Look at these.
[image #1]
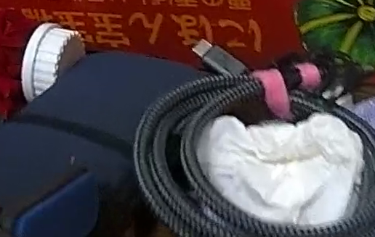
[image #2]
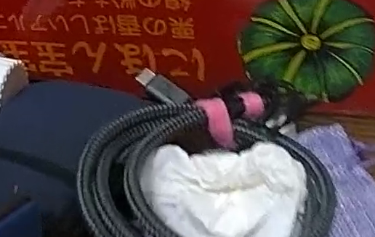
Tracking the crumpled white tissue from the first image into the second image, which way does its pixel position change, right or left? left
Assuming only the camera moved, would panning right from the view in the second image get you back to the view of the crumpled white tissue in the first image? no
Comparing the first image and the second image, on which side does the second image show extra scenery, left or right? right
